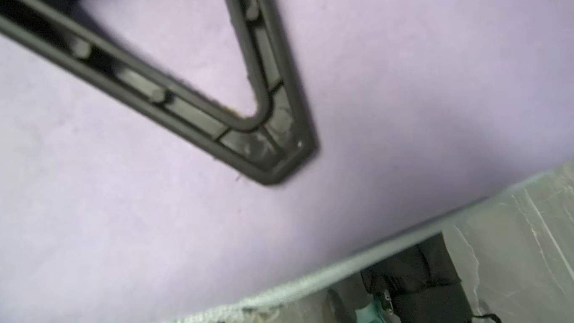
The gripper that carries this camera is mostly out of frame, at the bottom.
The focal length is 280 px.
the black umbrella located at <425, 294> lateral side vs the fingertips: right
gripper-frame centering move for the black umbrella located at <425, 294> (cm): 11 right; 8 down
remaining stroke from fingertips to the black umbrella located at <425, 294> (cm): 7
